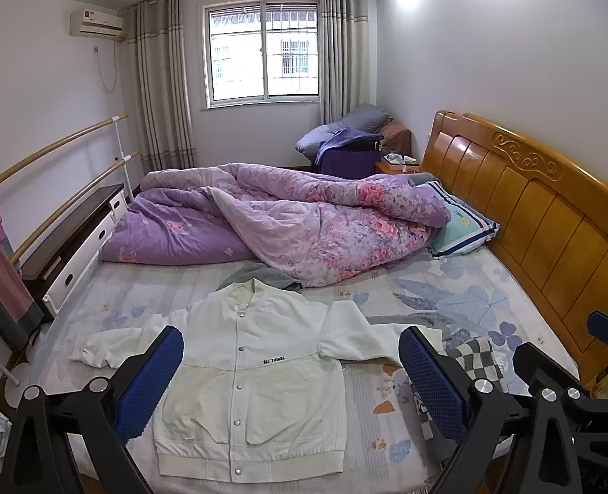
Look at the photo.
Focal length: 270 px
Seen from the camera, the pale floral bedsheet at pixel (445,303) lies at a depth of 0.91 m.
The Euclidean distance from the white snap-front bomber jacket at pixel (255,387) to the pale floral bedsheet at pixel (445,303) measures 0.73 m.
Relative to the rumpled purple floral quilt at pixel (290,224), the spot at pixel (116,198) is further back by 0.95 m.
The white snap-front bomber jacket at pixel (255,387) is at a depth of 0.64 m.
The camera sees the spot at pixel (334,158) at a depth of 2.24 m.
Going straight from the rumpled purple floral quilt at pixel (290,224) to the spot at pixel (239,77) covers 2.73 m.
